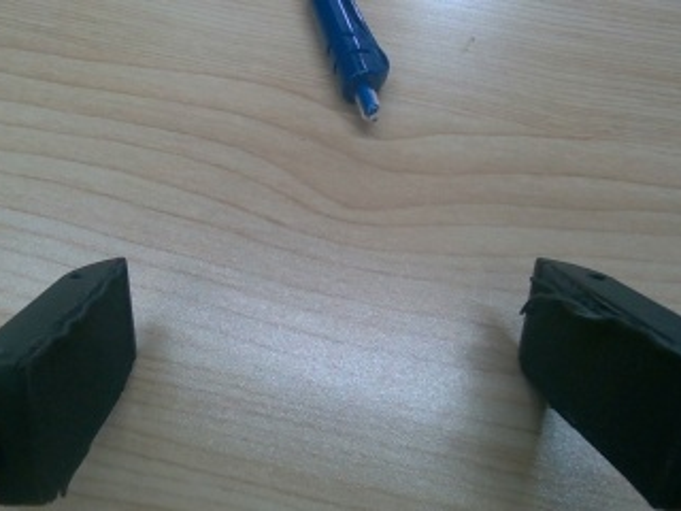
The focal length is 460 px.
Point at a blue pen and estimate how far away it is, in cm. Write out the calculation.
Pixel: (358, 56)
Edge pixels: (332, 64), (379, 49)
Size in pixels = sqrt((379 - 332)^2 + (64 - 49)^2) = 49 px
True size ≈ 1.4 cm
Distance from the camera = focal length * true size / size in pixels = 460 * 1.4 / 49 = 13.1 cm
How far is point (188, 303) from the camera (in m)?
0.11
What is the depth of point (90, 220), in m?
0.12
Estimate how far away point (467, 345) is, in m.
0.10
